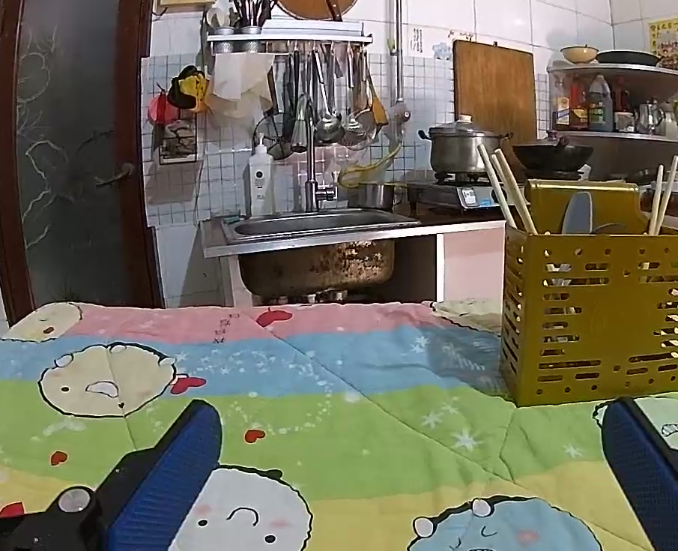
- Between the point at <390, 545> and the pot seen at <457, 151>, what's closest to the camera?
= point at <390, 545>
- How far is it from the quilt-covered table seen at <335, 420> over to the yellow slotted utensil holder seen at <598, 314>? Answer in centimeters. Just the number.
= 20.4
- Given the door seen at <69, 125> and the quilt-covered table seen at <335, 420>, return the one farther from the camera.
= door
